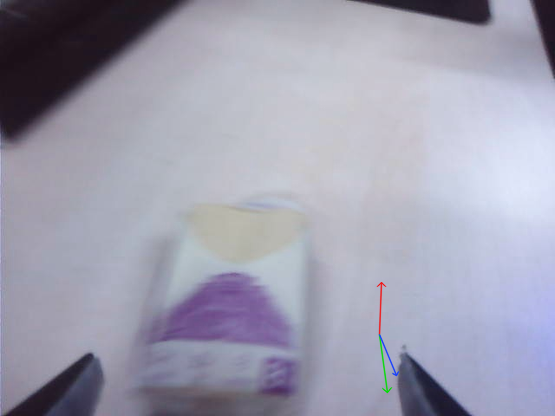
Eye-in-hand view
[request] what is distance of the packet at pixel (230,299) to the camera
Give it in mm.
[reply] 136
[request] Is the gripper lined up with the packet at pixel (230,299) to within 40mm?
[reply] Yes
